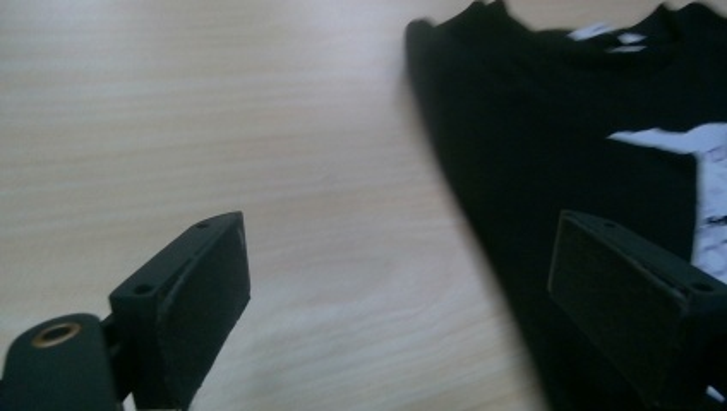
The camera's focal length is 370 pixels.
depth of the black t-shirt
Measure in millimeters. 210 millimeters
